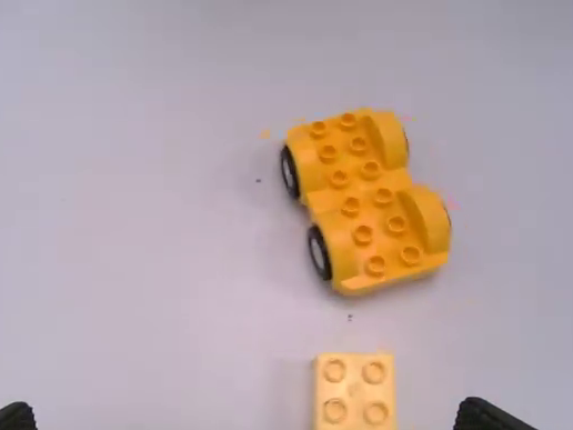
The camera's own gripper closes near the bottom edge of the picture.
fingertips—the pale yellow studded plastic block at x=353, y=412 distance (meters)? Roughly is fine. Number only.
0.09
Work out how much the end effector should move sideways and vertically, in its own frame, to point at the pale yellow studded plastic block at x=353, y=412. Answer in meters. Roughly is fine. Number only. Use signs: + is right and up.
[0.04, -0.05]
